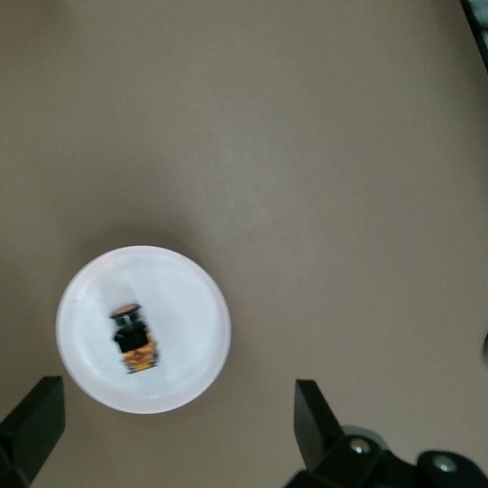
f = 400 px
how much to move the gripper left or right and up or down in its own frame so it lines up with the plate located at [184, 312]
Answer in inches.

Shift 0.5 in left and 1.8 in down.

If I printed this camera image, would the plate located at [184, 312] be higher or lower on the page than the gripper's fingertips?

The plate located at [184, 312] is higher in the camera image.

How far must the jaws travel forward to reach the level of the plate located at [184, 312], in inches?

Around 10.4 in forward.

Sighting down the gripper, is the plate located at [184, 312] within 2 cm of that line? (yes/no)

no

